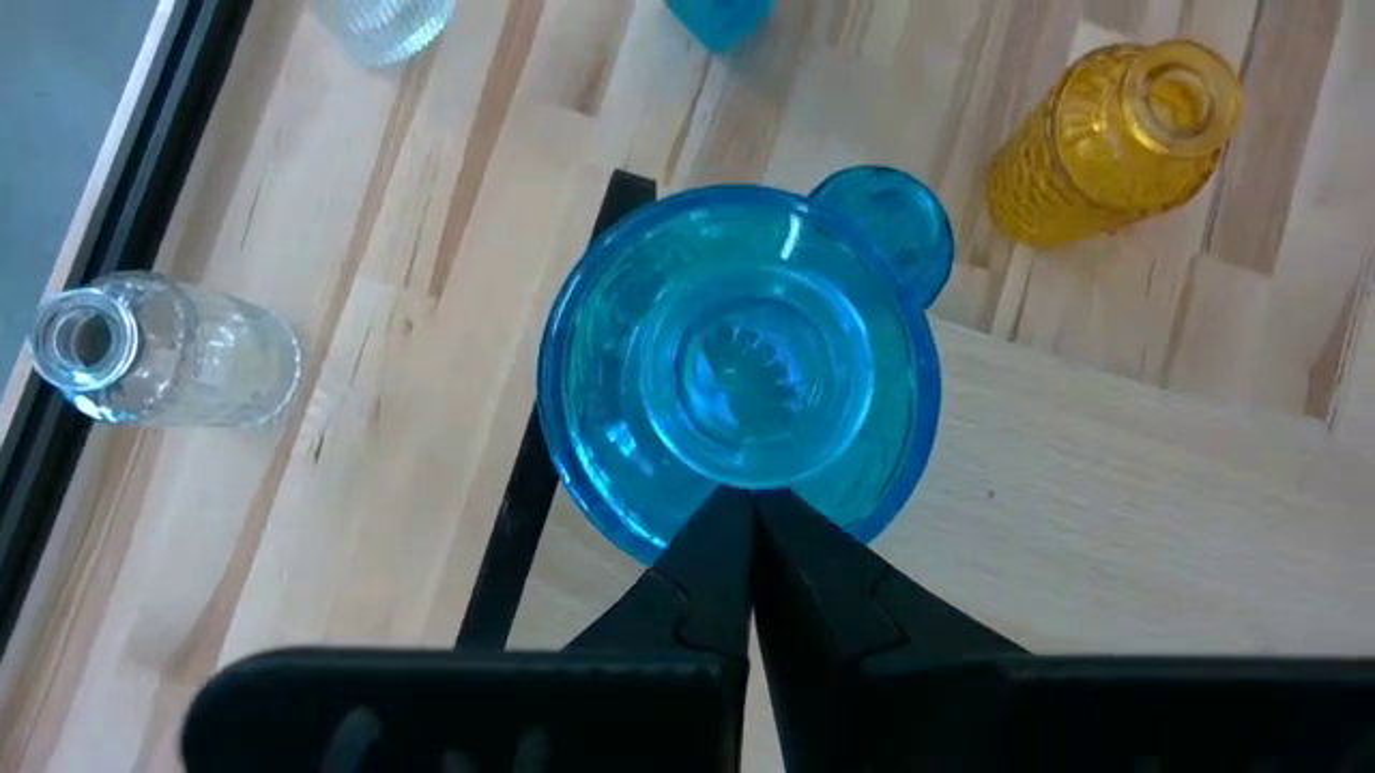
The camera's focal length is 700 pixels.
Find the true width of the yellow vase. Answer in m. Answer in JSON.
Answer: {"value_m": 0.067}
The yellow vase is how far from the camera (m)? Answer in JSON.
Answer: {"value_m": 0.269}
